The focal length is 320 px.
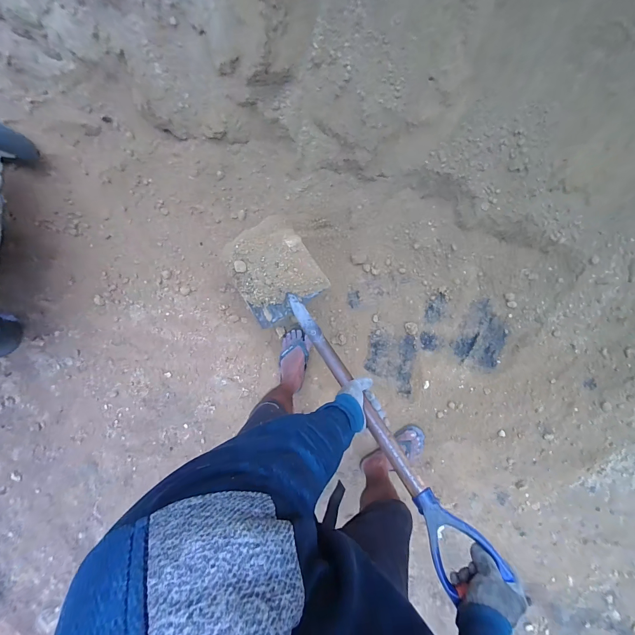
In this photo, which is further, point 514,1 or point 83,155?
point 83,155

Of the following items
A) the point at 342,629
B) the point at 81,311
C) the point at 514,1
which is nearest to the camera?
the point at 342,629

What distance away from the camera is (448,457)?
1.142 meters

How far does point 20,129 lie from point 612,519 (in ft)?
8.150

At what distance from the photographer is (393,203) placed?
1.038m

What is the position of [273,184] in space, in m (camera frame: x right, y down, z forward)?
(-0.148, -0.445, 1.065)

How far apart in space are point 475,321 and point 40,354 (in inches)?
63.83

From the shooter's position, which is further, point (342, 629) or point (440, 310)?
point (440, 310)

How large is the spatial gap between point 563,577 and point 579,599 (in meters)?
0.095

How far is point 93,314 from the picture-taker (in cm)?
119.5

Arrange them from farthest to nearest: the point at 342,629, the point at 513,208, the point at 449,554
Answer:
the point at 449,554
the point at 513,208
the point at 342,629

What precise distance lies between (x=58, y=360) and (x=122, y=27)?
3.664ft

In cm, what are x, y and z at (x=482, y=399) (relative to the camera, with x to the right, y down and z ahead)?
(58.2, 28.9, 112.8)

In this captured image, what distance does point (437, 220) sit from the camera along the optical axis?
3.358ft

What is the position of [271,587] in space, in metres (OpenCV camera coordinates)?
(-0.022, 0.128, 0.151)

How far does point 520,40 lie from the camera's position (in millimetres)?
704

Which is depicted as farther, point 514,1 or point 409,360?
point 409,360

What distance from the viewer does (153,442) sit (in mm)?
1213

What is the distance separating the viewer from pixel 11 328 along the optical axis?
1.104 metres

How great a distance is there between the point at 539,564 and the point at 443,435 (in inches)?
21.31

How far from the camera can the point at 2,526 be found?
1.206 meters

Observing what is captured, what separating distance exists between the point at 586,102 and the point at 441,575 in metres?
1.057

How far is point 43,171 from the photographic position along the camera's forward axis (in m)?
1.113
